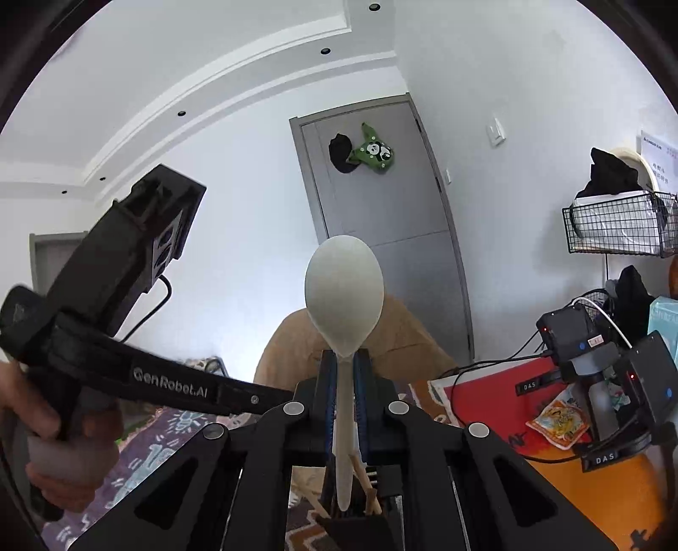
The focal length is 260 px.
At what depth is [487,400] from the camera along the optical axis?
355mm

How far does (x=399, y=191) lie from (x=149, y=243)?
1.649m

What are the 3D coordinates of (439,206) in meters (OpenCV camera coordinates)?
(0.622, -0.551, 1.539)

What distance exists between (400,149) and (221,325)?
1801mm

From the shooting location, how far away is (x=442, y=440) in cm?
6.4

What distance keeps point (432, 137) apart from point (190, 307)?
216.1cm

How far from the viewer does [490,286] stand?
1199mm

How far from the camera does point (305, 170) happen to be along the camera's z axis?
1584 mm

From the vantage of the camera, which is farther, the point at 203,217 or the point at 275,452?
the point at 203,217

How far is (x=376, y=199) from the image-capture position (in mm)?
1574

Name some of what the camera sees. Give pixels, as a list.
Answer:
- black holder [356, 524]

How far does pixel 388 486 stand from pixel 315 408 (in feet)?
0.376

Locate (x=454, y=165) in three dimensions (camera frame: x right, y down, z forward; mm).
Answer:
(607, -687, 1204)

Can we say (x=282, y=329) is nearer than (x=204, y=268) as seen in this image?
Yes

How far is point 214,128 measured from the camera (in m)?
1.591

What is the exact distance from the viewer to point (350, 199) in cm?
159.0

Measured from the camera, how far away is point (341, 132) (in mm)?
1515

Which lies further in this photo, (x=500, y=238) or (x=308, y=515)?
(x=500, y=238)
